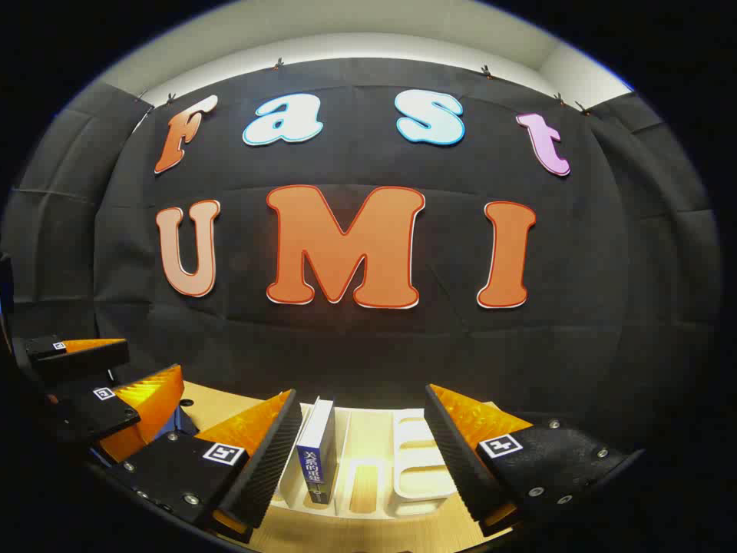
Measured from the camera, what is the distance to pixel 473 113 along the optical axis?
1.651ft

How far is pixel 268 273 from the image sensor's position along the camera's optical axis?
21.75 inches

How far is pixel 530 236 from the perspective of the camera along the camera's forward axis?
517 millimetres

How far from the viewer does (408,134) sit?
51.1 cm

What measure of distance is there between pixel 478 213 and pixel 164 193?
0.893 metres

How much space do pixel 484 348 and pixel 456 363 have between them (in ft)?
0.280

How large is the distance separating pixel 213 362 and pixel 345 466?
1.724 feet

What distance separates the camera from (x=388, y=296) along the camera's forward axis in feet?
1.767

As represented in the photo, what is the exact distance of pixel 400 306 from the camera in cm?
54.3

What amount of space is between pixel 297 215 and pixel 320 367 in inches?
16.90

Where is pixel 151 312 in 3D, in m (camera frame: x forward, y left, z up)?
(0.571, 0.712, -0.129)

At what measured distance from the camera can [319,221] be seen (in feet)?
1.703

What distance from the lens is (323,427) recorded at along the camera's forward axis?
0.266 metres

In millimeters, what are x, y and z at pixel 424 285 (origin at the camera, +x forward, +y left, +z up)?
(537, -125, -22)

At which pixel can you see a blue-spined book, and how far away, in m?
(315, 453), 0.214 m
